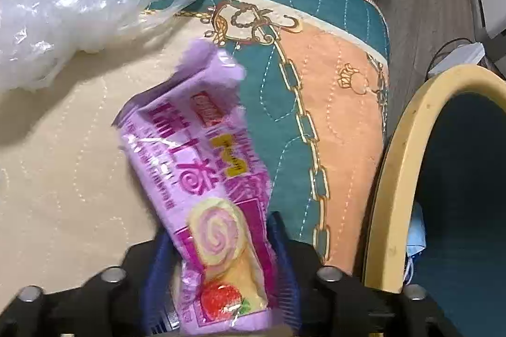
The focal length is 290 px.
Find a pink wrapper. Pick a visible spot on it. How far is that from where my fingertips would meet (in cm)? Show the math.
Where the fingertips would meet: at (224, 231), depth ≈ 12.9 cm
Pink wrapper: at (203, 176), depth ≈ 10.8 cm
Forward = object depth - fingertip depth = 10.8 - 12.9 = -2.1 cm
Right of the fingertips ≈ -0.8 cm
Down from the fingertips ≈ -2.7 cm
Distance = sqrt(forward^2 + right^2 + down^2) = sqrt((-2.1)^2 + (-0.8)^2 + (-2.7)^2) = 3.5 cm
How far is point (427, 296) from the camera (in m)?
0.061
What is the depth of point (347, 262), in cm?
12.2
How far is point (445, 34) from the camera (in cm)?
50.6
